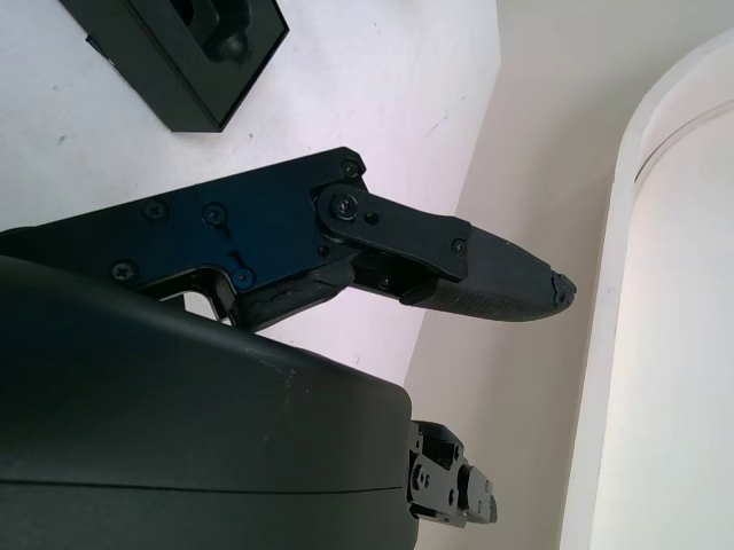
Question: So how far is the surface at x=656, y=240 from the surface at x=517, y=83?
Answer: 46.5 centimeters.

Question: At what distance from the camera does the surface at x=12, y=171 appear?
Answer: 19.1 centimeters.

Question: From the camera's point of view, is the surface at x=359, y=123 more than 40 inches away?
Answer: No.

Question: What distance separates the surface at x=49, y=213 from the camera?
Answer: 20.7 centimeters.

